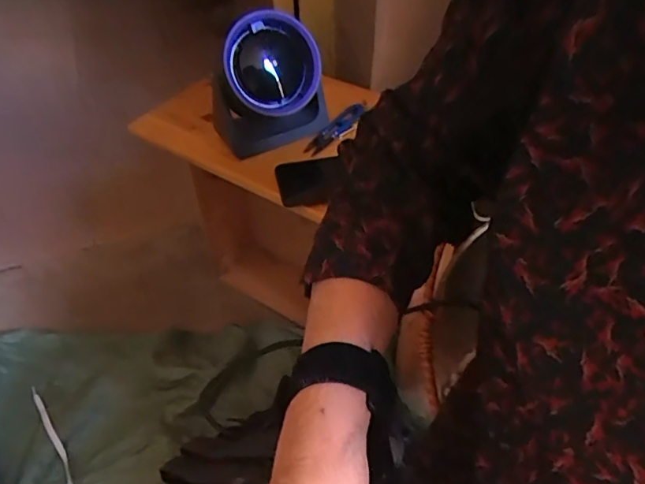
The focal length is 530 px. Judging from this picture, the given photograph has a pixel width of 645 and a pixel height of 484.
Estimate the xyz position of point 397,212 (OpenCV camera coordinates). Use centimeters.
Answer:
(4.4, -1.8, 31.6)

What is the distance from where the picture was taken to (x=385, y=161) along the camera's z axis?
0.318 m

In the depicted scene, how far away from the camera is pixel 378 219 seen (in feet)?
1.024

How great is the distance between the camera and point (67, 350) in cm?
93.1

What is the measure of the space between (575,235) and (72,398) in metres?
0.873

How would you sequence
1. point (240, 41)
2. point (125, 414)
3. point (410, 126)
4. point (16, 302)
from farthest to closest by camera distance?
point (16, 302) > point (125, 414) > point (240, 41) > point (410, 126)

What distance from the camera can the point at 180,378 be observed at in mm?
852

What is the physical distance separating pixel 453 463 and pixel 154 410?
634mm

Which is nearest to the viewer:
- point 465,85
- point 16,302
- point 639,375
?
point 639,375

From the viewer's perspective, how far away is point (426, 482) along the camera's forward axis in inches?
13.38

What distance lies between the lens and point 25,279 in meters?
1.094

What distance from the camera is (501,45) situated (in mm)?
250

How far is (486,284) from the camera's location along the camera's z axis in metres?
0.271

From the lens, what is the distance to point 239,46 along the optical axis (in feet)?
2.096

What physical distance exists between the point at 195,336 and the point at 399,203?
667 millimetres

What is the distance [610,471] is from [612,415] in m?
0.020

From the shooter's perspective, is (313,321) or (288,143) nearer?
(313,321)

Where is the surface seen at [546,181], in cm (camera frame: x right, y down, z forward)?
(9.4, -2.5, 22.4)

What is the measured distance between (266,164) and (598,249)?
1.661 feet

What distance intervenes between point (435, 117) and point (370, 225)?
71 millimetres

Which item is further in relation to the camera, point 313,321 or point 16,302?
point 16,302

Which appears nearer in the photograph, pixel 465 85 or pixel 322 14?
pixel 465 85

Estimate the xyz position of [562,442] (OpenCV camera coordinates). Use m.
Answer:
(0.096, 0.081, 0.213)
